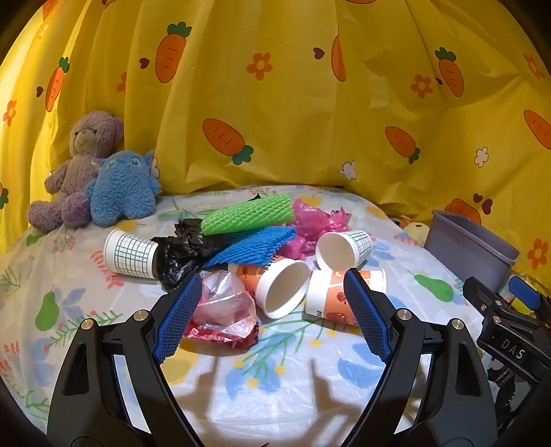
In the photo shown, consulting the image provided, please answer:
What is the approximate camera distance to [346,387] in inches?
5.49

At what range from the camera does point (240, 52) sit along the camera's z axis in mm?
425

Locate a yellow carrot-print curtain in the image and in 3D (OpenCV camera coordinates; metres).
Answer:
(276, 103), at (0.008, -0.292, 0.474)

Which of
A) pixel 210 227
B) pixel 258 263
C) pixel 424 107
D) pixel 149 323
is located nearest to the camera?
pixel 149 323

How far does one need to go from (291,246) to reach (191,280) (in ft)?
0.601

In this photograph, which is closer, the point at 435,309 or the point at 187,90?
the point at 435,309

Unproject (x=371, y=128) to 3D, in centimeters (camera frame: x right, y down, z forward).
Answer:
(30.3, -27.9, 55.0)

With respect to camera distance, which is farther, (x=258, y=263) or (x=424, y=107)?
(x=424, y=107)

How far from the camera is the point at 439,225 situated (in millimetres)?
325

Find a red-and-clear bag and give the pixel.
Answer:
(224, 309)

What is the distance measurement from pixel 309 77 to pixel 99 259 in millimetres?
579

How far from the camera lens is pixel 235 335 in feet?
0.527

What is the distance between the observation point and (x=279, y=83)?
1.458 feet

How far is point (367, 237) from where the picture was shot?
1.007 feet

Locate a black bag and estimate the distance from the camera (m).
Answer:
(183, 251), 0.272 m

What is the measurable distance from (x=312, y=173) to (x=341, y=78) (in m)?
0.270

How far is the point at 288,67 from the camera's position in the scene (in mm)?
410

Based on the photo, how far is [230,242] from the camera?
0.931ft

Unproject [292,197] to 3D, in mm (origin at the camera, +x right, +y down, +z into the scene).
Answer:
(50, -54, 534)

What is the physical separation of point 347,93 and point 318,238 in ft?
1.237
